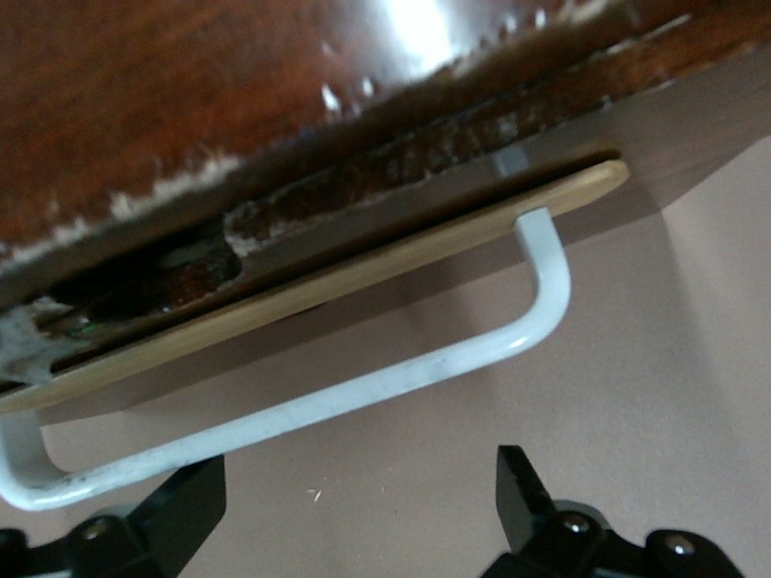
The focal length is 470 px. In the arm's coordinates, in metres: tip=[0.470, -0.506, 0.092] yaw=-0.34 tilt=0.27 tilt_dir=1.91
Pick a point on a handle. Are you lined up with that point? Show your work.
Handle: at (362, 391)
Where the gripper would land: (402, 426)
Offset right in the image ~ 0.015 m (as if seen from straight overhead; perspective puts the point's pixel left of the landing spot)
Offset up in the image ~ 0.032 m
Image right, in the arm's axes = (cos(yaw), sin(yaw)) = (cos(-0.34), sin(-0.34)) = (0.943, -0.333)
Image up, in the arm's axes = (-sin(yaw), cos(yaw)) = (0.333, 0.943)
Move = offset right * image right + offset up * image up = 0.015 * (0.943, -0.333) + 0.032 * (0.333, 0.943) = (0.025, 0.025) m
Target = tip + move = (0.470, -0.506) + (0.025, 0.025) = (0.495, -0.481) m
Length of the move = sqrt(0.025**2 + 0.025**2) = 0.035 m
Lined up (within 0.02 m)? 0.035 >= 0.02, so no
